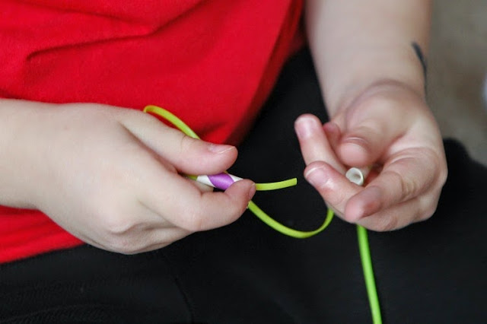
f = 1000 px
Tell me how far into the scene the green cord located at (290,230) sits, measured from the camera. Roughly 40.1 centimeters.
